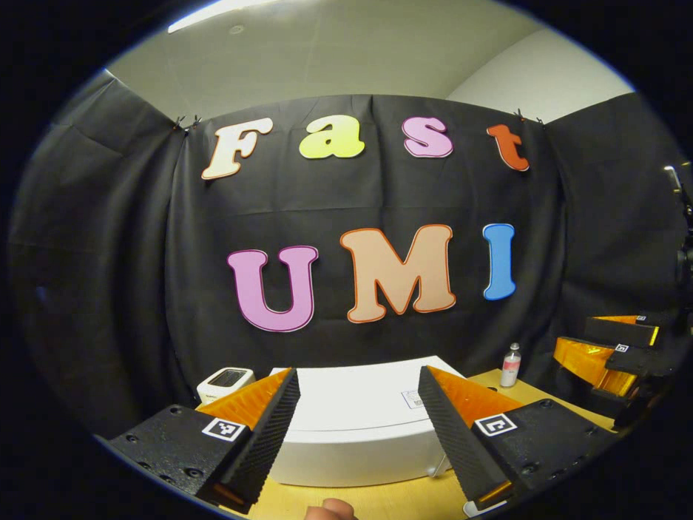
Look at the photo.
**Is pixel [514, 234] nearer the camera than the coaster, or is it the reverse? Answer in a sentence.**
I can't tell, because I don't see any coaster.

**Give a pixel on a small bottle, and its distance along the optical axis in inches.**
[510, 363], 20.4 inches

